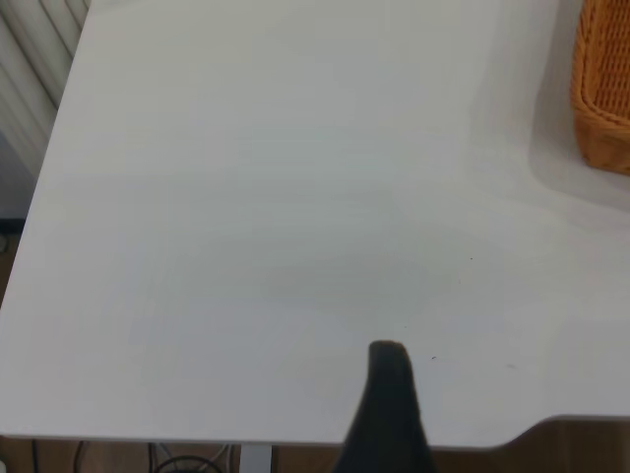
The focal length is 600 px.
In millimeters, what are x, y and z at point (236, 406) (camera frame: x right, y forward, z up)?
(-64, 456, -123)

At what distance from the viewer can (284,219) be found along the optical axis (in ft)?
1.784

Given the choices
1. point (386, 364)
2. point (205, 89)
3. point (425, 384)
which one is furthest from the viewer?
point (205, 89)

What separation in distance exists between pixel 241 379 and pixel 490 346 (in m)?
0.195

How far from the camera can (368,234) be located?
0.532m

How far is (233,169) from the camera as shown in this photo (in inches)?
22.73

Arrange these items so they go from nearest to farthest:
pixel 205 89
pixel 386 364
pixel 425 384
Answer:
1. pixel 386 364
2. pixel 425 384
3. pixel 205 89

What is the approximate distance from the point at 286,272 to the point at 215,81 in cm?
25.1

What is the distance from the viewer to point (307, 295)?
19.73 inches

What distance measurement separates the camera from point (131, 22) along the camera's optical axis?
702mm

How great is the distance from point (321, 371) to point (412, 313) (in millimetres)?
88

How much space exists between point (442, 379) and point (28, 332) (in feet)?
1.094

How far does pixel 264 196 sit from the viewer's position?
1.832 ft

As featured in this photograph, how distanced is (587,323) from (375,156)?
0.238 m

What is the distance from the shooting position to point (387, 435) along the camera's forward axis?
90 millimetres

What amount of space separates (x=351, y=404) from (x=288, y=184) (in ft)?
0.707

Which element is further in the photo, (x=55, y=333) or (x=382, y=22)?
(x=382, y=22)

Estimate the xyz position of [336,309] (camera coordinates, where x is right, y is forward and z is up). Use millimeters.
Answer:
(12, 493, -54)

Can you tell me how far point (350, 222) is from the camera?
0.540 metres

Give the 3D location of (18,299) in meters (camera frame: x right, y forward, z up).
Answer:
(-0.255, 0.512, -0.047)

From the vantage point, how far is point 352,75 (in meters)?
0.641

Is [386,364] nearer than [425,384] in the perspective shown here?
Yes

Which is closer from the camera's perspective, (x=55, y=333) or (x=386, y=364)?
(x=386, y=364)
